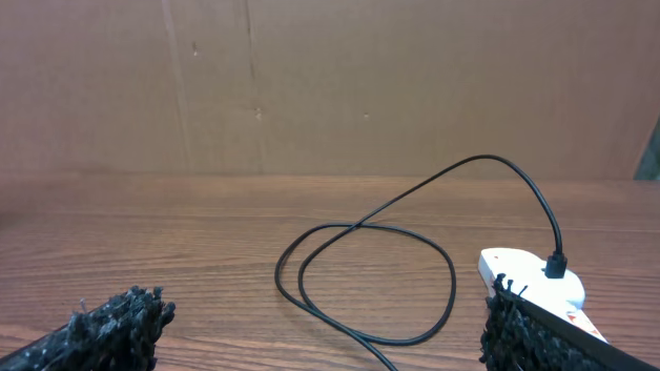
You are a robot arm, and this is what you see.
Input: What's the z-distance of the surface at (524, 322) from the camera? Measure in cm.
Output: The depth is 8.0 cm.
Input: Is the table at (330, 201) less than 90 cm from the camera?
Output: yes
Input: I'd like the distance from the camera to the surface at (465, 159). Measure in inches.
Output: Its depth is about 24.3 in.
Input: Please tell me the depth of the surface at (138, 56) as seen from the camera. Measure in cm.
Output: 58.6 cm or so.
